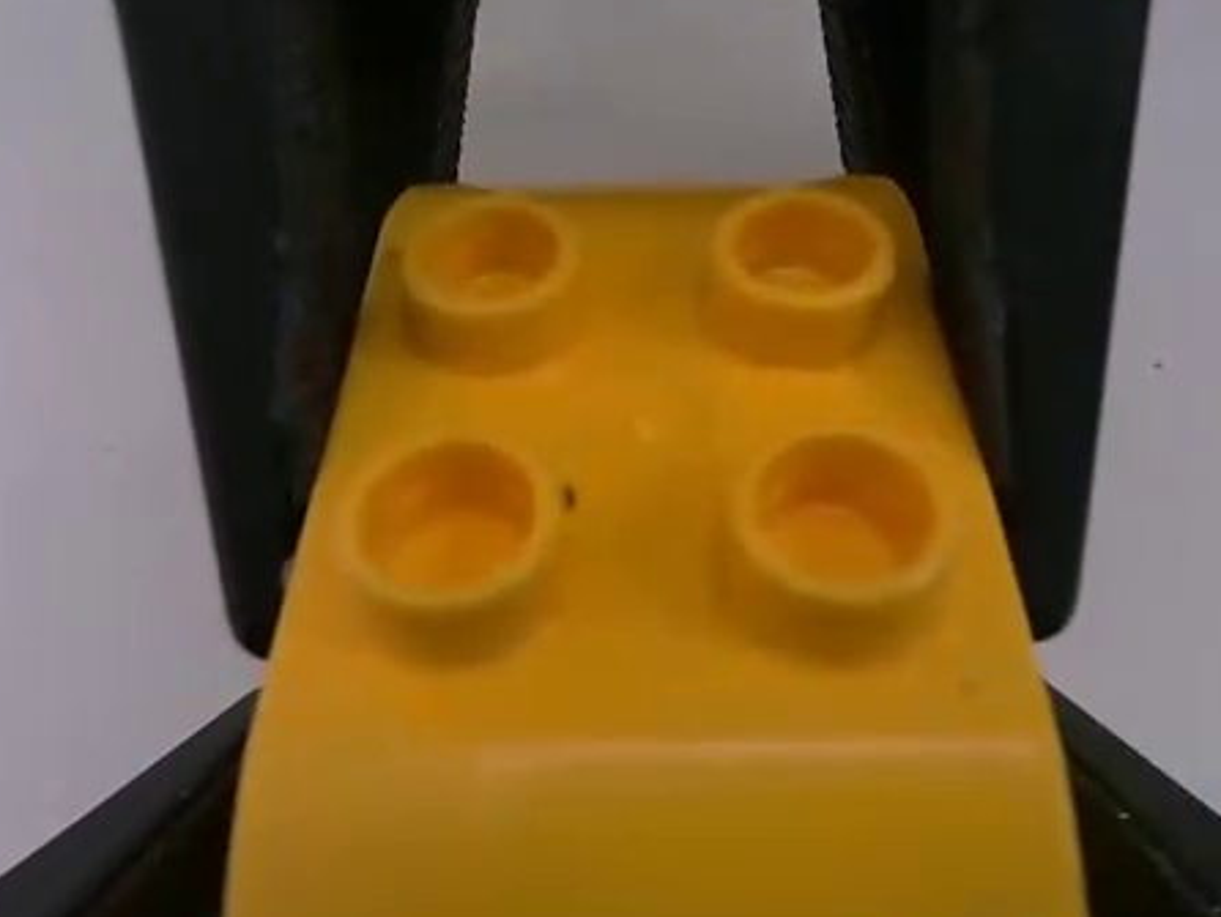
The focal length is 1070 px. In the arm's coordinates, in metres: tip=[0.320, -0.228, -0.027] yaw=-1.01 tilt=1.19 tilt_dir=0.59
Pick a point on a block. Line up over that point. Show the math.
Block: pixel (628, 398)
Spot straight below the gripper: (642, 740)
Error right in the image ≈ 0.003 m
Error up in the image ≈ 0.003 m
Image right, in the arm's axes = (cos(yaw), sin(yaw)) = (cos(-1.01), sin(-1.01)) = (0.532, -0.847)
Image up, in the arm's axes = (-sin(yaw), cos(yaw)) = (0.847, 0.532)
Move = error right · image right + error up · image up = 0.003 · (0.532, -0.847) + 0.003 · (0.847, 0.532) = (0.004, -0.001) m
Target = tip + move = (0.320, -0.228) + (0.004, -0.001) = (0.324, -0.229) m
Distance to move = √(0.004² + (-0.001)²) = 0.004 m
Lined up before the move (within 0.02 m)? 0.004 < 0.02, so yes
